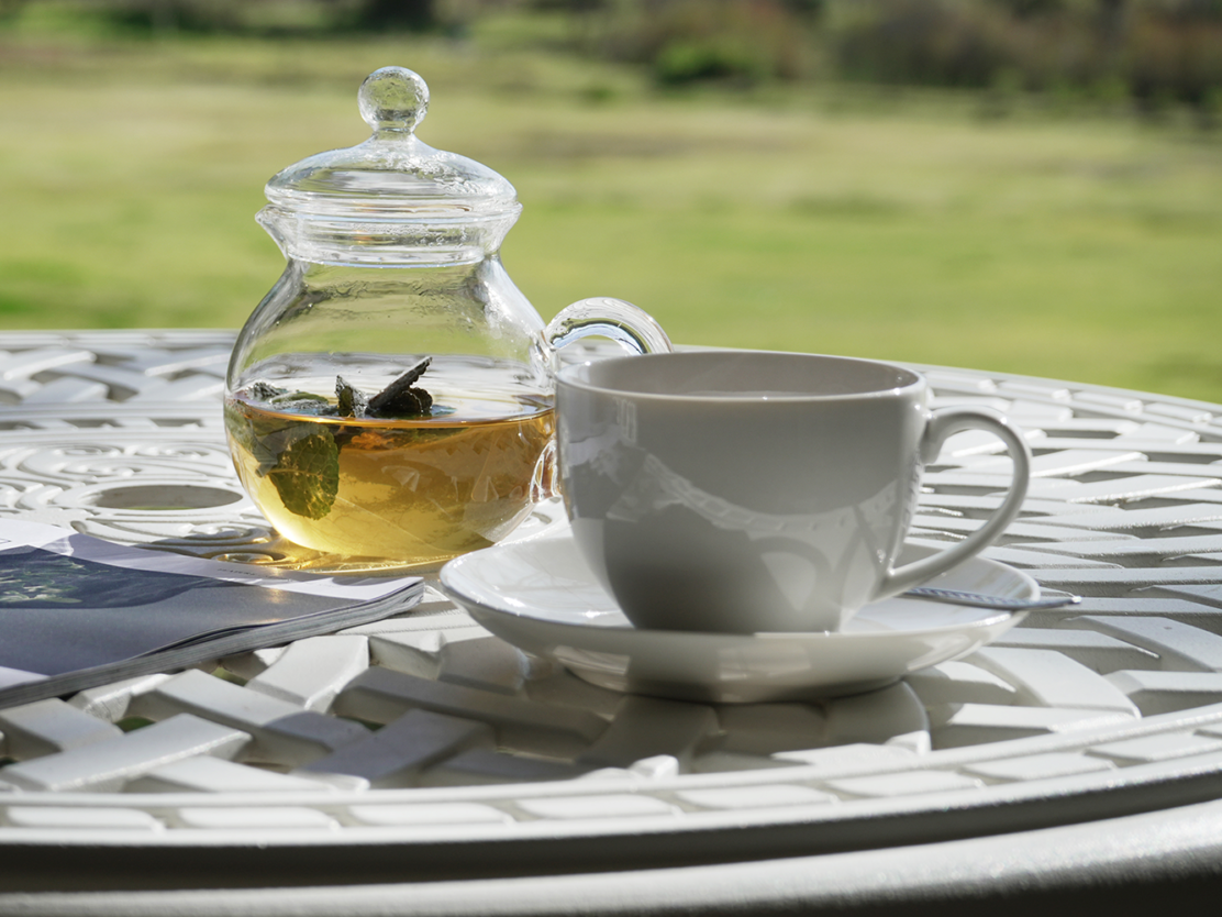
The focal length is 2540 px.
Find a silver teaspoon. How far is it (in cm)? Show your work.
Position in the image: (992, 599)
Edge pixels: (899, 594), (1078, 603)
Size in the image = √((1078 − 899)² + (603 − 594)²) = 179 px
Physical size ≈ 4.6 cm
Depth = focal length × physical size ÷ size in the image = 2540 × 4.6 ÷ 179 = 65.3 cm
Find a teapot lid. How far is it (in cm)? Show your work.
Position in the image: (391, 191)
Edge pixels: (264, 192), (512, 187)
Size in the image = √((512 − 264)² + (192 − 187)²) = 248 px
Physical size ≈ 7.6 cm
Depth = focal length × physical size ÷ size in the image = 2540 × 7.6 ÷ 248 = 77.8 cm
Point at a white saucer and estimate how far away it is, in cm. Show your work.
Position in the image: (711, 661)
Edge pixels: (447, 592), (1001, 634)
Size in the image = √((1001 − 447)² + (634 − 592)²) = 556 px
Physical size ≈ 13.5 cm
Depth = focal length × physical size ÷ size in the image = 2540 × 13.5 ÷ 556 = 61.7 cm
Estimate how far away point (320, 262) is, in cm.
78.6
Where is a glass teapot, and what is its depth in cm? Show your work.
Position in the image: (398, 354)
Edge pixels: (391, 570), (412, 73)
Size in the image = √((412 − 391)² + (570 − 73)²) = 497 px
Physical size ≈ 15.2 cm
Depth = focal length × physical size ÷ size in the image = 2540 × 15.2 ÷ 497 = 77.7 cm
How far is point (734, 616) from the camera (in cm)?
63.1
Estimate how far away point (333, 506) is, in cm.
74.8
